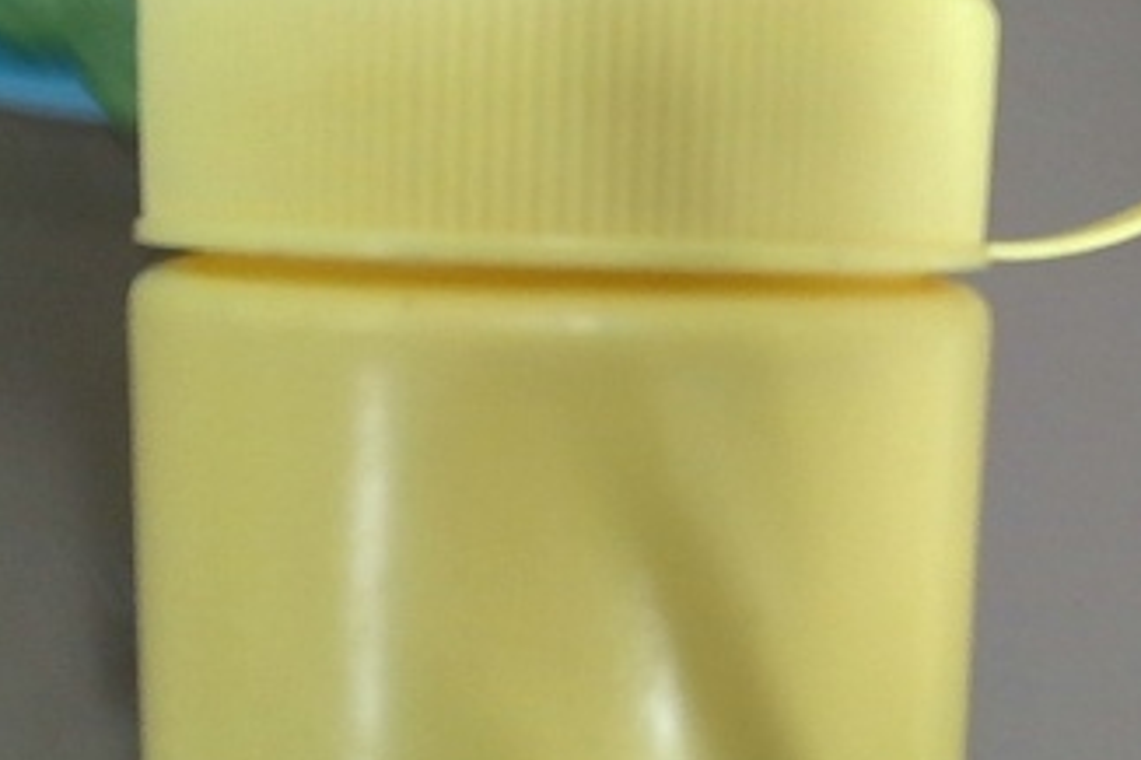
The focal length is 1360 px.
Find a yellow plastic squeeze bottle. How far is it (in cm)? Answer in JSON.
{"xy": [565, 358], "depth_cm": 6.9}
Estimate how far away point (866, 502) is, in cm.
7.6
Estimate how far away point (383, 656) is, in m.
0.072
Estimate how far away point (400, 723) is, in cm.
7.2
